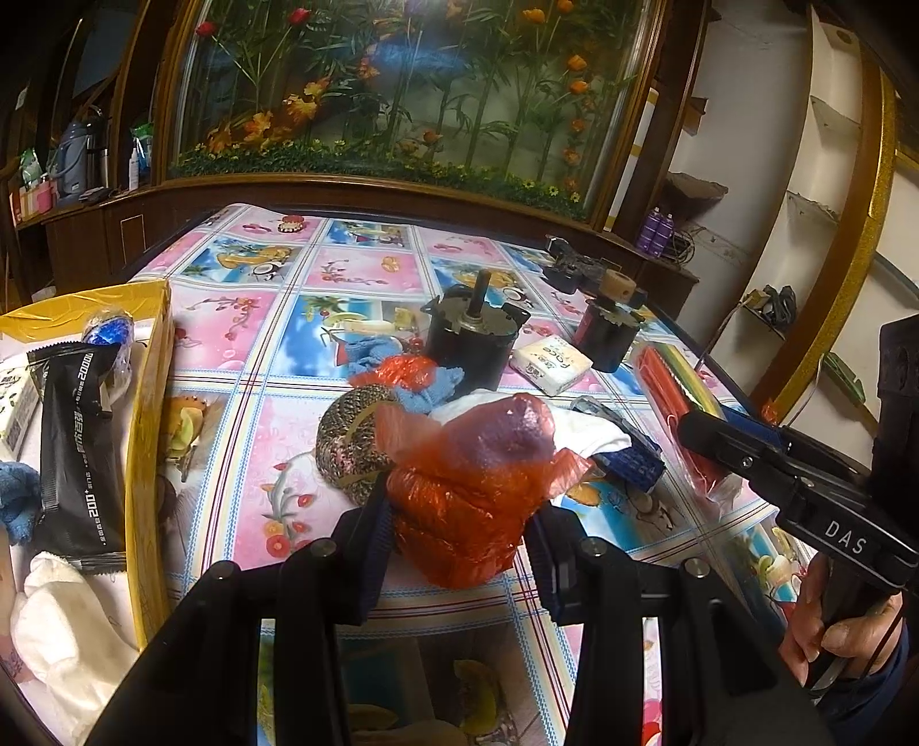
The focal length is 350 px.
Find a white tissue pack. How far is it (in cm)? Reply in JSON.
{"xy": [552, 362], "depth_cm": 28.1}
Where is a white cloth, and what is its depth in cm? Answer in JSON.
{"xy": [580, 431], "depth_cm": 15.1}
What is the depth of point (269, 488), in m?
0.158
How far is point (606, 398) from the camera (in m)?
0.300
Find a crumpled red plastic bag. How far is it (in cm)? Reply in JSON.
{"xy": [466, 494], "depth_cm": 8.7}
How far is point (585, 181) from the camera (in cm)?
127.2
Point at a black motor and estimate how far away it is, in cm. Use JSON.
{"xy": [471, 339], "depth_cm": 21.3}
